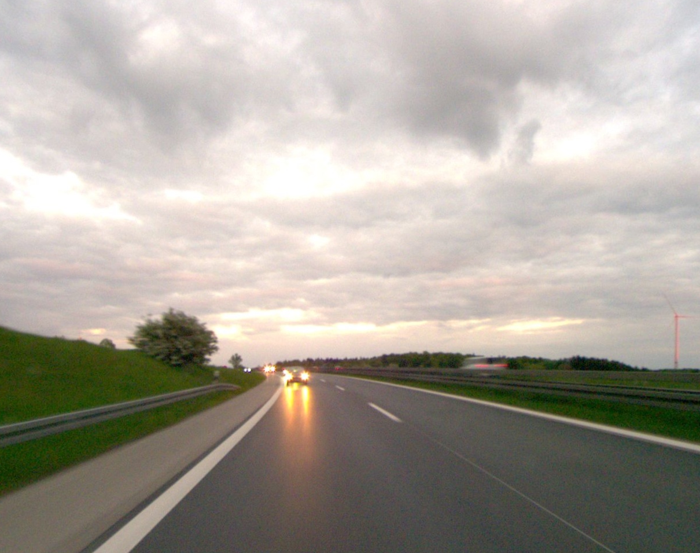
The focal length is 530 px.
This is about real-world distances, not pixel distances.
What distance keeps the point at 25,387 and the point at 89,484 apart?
1061 centimetres

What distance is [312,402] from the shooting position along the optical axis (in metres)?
21.6

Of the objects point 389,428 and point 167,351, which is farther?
point 167,351

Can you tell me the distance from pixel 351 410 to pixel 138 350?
22.8 meters

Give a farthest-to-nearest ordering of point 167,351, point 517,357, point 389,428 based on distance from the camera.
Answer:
point 517,357
point 167,351
point 389,428

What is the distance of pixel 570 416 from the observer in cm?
1359

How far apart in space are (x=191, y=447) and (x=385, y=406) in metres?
10.1

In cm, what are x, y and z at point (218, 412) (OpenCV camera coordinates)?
(-480, 490, 1832)

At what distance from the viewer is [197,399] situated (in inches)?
810

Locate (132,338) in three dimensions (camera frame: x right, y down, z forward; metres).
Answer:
(-16.52, 4.73, 38.69)

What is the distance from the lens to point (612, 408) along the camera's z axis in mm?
14062

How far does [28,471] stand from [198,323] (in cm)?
3374

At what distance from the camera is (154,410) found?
13.5 metres

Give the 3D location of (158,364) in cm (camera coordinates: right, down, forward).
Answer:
(-1245, 572, 3302)

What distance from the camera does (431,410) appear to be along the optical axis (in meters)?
17.2

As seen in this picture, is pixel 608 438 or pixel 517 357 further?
pixel 517 357

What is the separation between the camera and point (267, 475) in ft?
24.7

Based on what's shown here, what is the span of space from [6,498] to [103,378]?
16.7 metres

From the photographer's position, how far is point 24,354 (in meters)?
19.0

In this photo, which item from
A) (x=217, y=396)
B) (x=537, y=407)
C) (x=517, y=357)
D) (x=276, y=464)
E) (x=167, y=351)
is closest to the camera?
(x=276, y=464)

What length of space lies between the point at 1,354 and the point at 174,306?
22.2 metres

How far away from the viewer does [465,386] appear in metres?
25.6

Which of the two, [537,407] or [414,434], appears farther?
[537,407]
